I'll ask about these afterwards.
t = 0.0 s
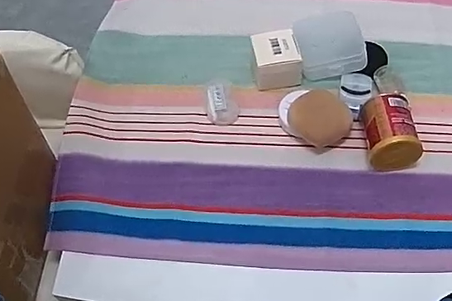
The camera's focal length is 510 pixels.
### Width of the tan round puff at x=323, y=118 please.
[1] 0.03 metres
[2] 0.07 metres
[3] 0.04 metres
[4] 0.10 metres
2

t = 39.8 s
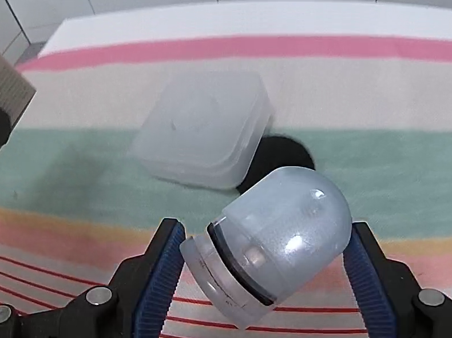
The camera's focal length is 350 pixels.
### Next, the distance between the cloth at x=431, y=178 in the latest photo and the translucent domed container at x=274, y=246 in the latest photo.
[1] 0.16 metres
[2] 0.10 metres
1

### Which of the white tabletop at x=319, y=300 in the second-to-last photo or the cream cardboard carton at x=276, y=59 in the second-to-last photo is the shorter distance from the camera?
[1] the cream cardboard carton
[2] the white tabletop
2

